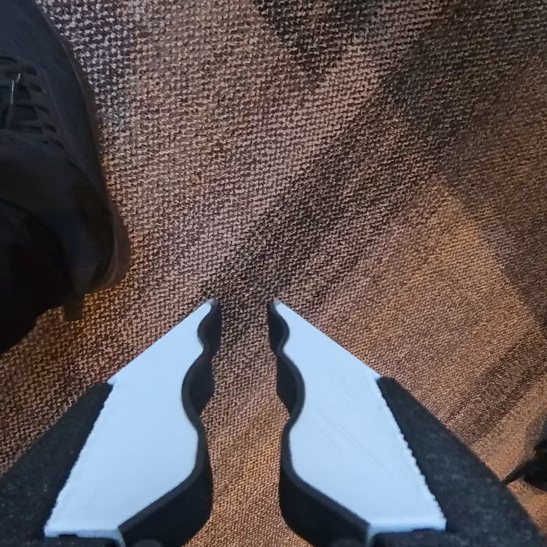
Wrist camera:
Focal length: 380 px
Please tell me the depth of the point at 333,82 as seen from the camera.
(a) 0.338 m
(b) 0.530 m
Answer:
b
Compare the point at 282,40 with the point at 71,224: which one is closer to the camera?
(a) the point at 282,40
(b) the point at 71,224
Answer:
b
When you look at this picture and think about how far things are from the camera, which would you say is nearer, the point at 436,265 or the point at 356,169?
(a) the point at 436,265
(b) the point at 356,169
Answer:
b
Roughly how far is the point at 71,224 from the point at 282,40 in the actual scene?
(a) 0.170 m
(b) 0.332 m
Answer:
b
